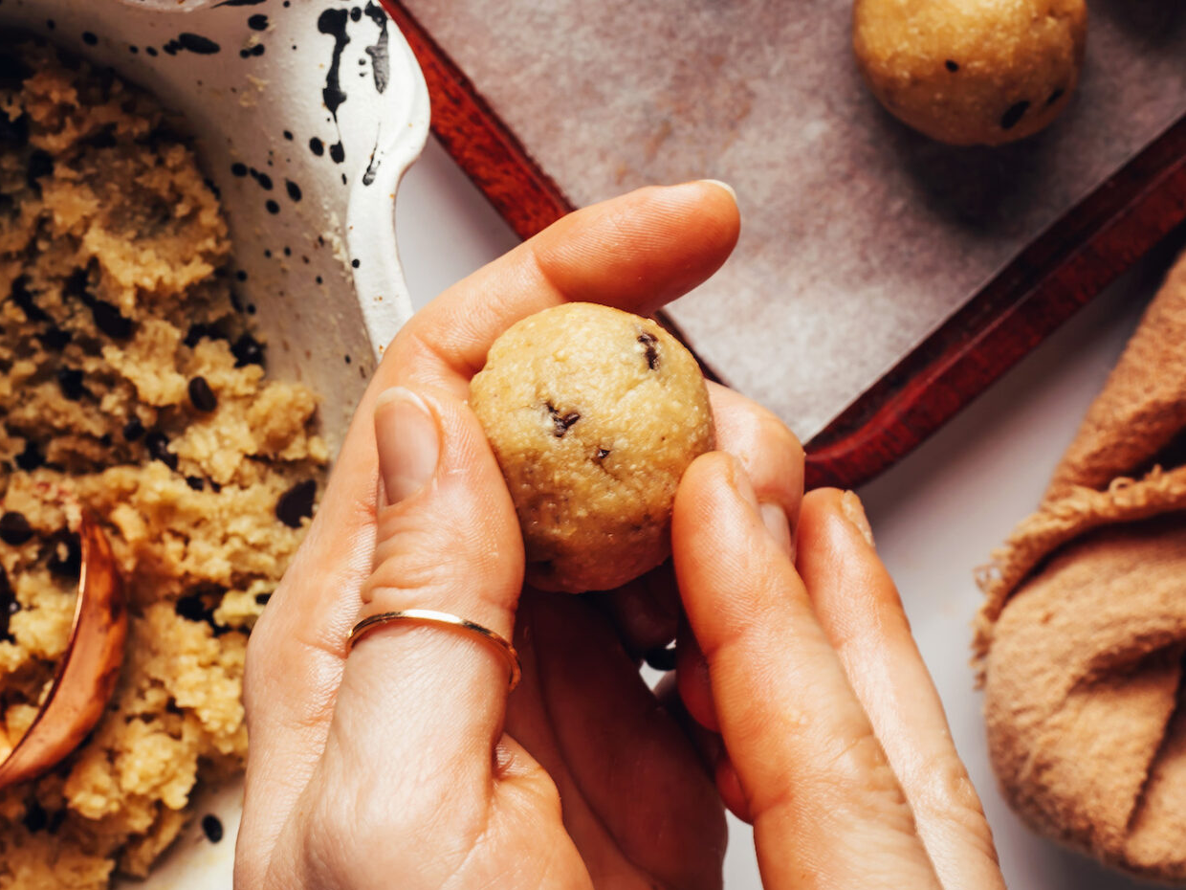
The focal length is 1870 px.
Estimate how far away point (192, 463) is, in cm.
31.2
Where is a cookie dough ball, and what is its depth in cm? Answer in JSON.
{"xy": [591, 439], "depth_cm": 23.7}
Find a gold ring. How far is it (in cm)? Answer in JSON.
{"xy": [445, 621], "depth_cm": 22.1}
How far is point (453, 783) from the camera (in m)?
0.218
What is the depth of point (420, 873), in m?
0.215
